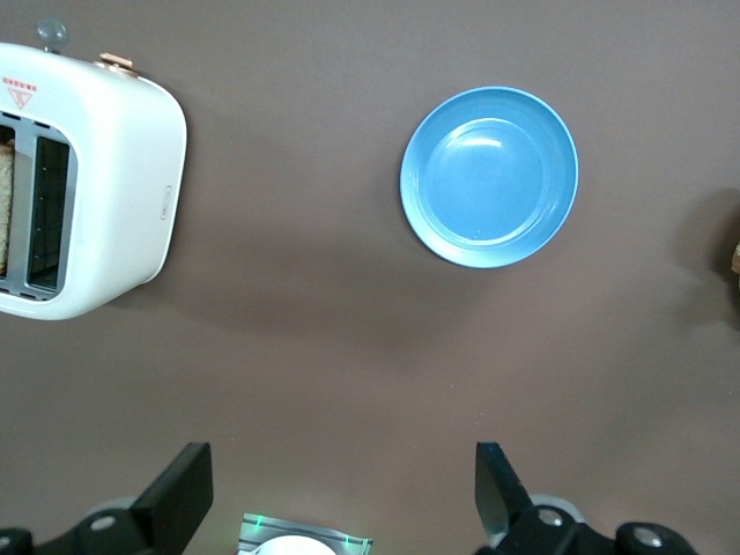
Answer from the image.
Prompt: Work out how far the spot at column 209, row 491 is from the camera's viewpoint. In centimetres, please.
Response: 14.9 centimetres

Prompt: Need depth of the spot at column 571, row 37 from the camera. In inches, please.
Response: 19.0 inches

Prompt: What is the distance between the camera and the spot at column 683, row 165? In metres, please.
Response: 0.521 metres

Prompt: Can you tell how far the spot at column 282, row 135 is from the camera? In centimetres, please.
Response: 50.7 centimetres

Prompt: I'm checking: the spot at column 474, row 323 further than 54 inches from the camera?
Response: no

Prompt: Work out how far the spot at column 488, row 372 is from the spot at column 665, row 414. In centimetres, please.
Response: 26.0 centimetres

